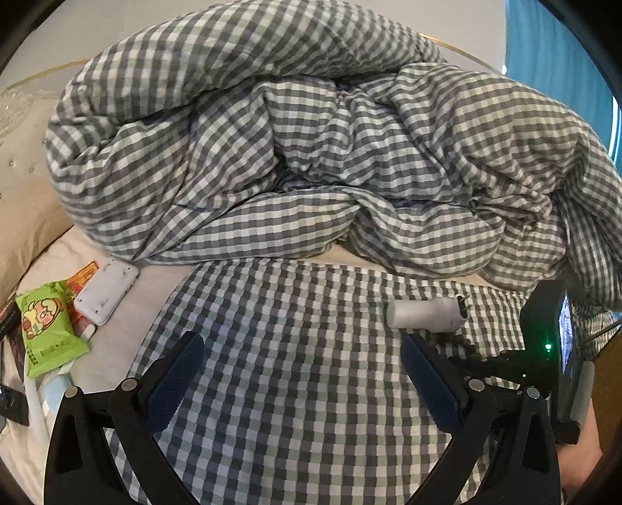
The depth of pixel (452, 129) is 206 mm.
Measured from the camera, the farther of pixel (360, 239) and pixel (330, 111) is pixel (360, 239).
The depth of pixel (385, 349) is 237 mm.
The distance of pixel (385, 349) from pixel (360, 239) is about 153 mm.
